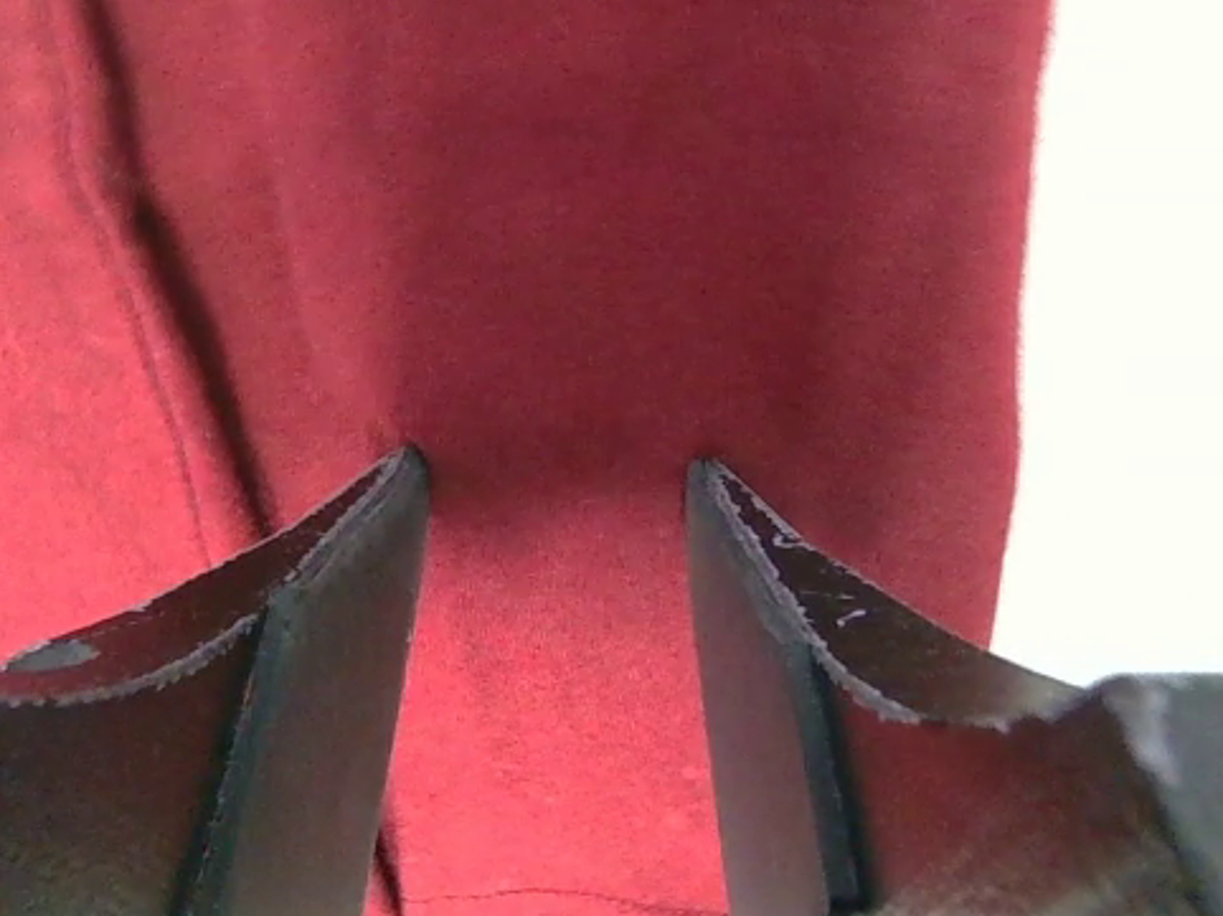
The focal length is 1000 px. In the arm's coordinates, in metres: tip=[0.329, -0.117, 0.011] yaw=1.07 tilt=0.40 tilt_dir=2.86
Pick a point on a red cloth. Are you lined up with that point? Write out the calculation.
Red cloth: at (544, 115)
Going straight down, the gripper lands at: (560, 458)
Error right in the image ≈ -0.002 m
Error up in the image ≈ 0.053 m
Image right, in the arm's axes = (cos(yaw), sin(yaw)) = (cos(1.07), sin(1.07)) = (0.480, 0.877)
Image up, in the arm's axes = (-sin(yaw), cos(yaw)) = (-0.877, 0.480)
Move = error right * image right + error up * image up = -0.002 * (0.480, 0.877) + 0.053 * (-0.877, 0.480) = (-0.047, 0.024) m
New position = tip + move = (0.329, -0.117) + (-0.047, 0.024) = (0.282, -0.093) m
Length of the move = sqrt((-0.047)^2 + 0.024^2) = 0.053 m
Lined up (within 0.02 m)? 0.053 >= 0.02, so no
